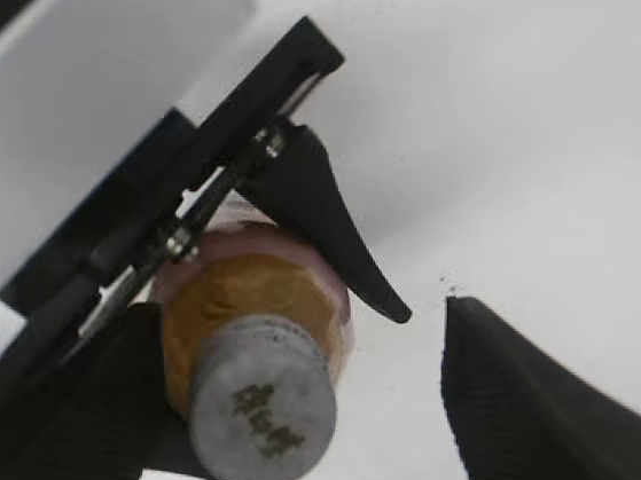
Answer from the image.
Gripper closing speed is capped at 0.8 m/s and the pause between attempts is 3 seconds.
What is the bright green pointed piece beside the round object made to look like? The pointed piece is black, not green.
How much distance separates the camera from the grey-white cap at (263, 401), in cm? The grey-white cap at (263, 401) sits 10.1cm from the camera.
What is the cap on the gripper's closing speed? 0.8 m/s
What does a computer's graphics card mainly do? It processes and produces the images shown on the screen.
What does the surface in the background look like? It is a plain, pale, whitish surface.
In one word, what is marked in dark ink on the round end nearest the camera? Writing
